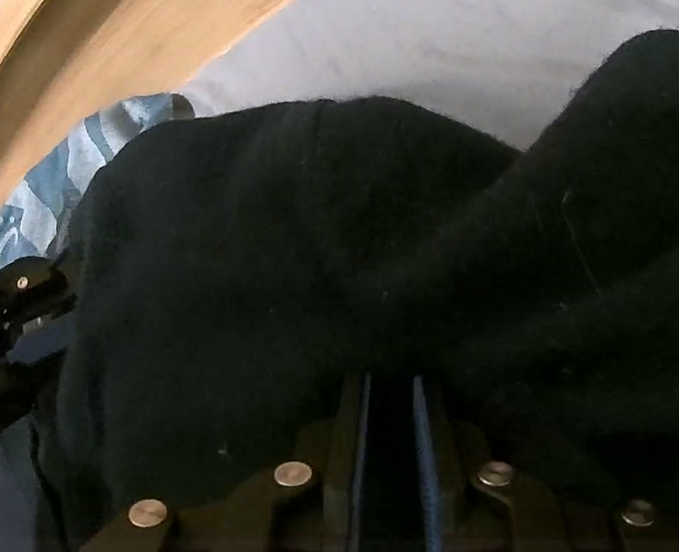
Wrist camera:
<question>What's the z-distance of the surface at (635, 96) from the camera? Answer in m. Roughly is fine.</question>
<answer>0.10 m</answer>
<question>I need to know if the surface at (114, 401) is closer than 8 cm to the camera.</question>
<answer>no</answer>
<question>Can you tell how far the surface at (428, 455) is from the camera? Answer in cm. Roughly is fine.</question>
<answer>9 cm</answer>
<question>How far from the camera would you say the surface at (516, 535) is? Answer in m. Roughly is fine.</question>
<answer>0.06 m</answer>
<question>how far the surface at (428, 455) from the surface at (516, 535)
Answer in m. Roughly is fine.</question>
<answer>0.03 m</answer>
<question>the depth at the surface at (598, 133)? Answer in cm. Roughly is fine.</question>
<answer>11 cm</answer>
